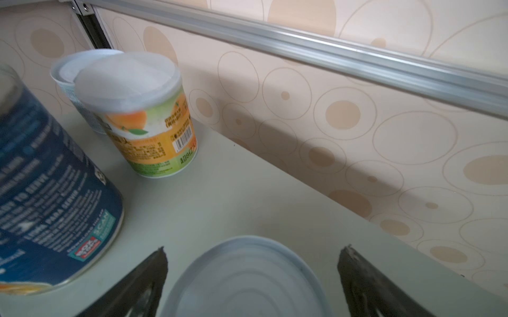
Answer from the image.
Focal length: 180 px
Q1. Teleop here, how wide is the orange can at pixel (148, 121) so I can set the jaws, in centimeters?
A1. I'd estimate 7.2 cm.

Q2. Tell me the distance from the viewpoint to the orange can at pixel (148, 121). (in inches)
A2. Estimated at 5.4 in.

